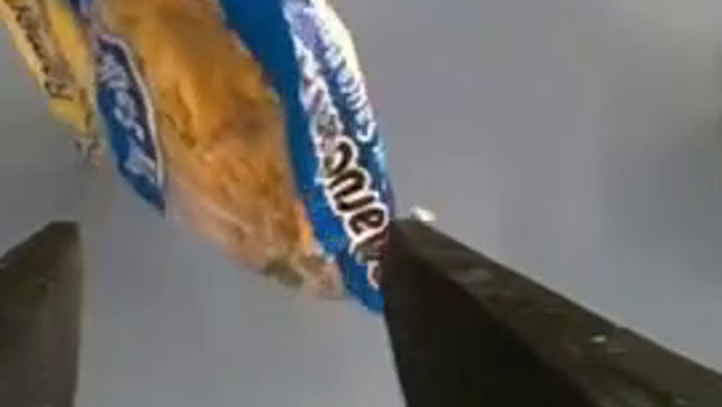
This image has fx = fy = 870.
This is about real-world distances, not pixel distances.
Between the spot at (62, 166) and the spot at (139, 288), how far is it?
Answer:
4.5 cm
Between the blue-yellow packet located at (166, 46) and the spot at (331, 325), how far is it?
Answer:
14.6 cm
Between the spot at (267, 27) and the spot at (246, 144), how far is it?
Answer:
2.3 cm
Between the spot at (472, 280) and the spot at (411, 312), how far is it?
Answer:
1.2 cm
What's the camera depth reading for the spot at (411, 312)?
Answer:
10.2 cm
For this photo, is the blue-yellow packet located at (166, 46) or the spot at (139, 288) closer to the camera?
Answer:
the blue-yellow packet located at (166, 46)
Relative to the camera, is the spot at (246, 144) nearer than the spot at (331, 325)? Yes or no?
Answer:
yes
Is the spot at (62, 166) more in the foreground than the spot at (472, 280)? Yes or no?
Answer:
no
